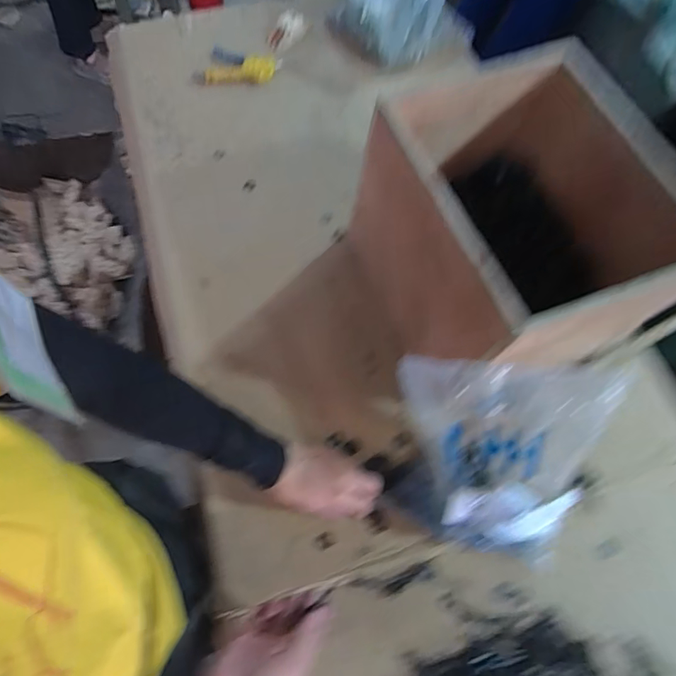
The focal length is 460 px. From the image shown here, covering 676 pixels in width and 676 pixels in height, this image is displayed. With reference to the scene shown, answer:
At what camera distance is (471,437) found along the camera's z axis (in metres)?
0.547

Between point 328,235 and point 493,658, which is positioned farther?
point 328,235

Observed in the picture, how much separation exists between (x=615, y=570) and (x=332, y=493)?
388 millimetres

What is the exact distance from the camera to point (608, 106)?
0.606 metres

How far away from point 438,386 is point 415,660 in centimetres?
31.6

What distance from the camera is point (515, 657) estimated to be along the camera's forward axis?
52.9 centimetres

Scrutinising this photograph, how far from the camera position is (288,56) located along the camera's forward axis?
36.25 inches

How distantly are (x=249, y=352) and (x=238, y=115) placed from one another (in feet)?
1.491

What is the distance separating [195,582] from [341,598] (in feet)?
0.645

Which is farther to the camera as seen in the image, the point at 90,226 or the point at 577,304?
the point at 90,226

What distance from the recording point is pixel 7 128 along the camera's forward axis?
1464 mm

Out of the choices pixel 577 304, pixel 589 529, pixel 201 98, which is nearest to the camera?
pixel 577 304

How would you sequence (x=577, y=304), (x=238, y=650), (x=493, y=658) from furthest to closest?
(x=493, y=658), (x=577, y=304), (x=238, y=650)

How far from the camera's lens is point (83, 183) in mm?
1665

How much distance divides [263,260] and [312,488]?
37.9cm

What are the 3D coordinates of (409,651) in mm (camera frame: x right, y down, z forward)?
(79, 365, 517)

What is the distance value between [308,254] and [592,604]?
1.991 ft

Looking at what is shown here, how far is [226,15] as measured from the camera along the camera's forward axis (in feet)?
3.068

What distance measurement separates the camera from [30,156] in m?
1.554

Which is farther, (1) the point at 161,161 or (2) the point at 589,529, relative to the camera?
(1) the point at 161,161

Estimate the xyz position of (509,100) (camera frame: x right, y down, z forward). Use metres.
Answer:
(0.210, -0.297, 0.651)

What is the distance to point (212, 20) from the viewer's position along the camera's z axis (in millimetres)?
929

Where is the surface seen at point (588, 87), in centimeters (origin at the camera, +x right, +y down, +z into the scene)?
(28.4, -28.7, 60.9)
